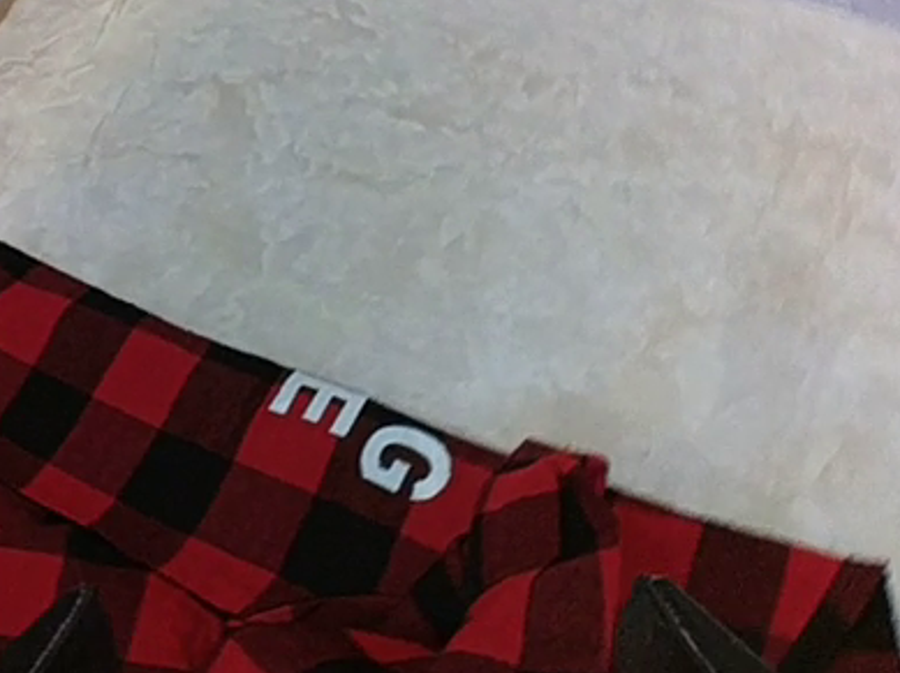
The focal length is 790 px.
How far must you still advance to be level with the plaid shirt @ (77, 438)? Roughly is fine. 197 mm.
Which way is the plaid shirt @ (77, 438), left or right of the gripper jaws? Left.
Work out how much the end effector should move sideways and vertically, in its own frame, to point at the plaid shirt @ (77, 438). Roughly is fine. Left 125 mm, down 136 mm.
